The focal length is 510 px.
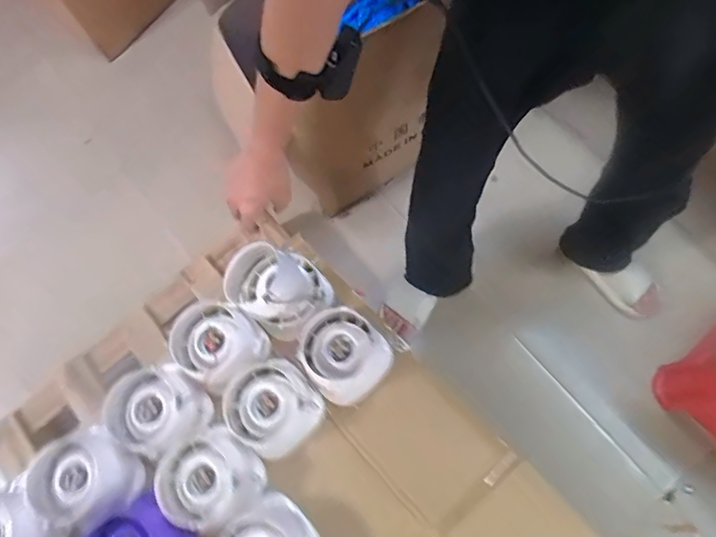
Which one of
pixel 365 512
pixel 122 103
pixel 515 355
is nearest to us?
pixel 365 512

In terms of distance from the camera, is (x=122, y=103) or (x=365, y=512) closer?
(x=365, y=512)

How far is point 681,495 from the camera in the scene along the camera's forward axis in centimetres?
104.5

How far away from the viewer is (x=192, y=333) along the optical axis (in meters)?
0.838

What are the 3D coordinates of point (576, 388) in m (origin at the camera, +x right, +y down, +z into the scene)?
(0.497, 0.274, 1.160)

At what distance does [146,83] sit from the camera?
5.273ft

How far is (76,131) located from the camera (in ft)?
4.902

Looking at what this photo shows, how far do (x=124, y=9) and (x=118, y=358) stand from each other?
39.61 inches

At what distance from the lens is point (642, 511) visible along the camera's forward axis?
1.037 meters

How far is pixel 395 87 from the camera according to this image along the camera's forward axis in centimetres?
99.1

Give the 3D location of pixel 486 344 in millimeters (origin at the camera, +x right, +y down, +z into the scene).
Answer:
(303, 179, 1204)

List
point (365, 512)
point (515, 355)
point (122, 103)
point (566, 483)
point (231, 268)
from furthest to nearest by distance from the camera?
point (122, 103)
point (515, 355)
point (566, 483)
point (231, 268)
point (365, 512)

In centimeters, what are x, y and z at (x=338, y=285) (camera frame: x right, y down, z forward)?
(-4.5, 3.9, 118.8)

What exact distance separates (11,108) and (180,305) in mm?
807

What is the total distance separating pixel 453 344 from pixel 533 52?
754 mm

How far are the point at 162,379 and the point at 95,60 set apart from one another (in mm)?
1143

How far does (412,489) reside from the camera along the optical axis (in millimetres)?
755

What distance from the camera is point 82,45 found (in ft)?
4.784

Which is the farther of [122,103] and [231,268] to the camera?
[122,103]

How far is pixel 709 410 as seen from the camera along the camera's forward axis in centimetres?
107.6

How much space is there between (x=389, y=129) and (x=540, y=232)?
0.425 metres

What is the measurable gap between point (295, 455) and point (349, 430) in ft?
0.309
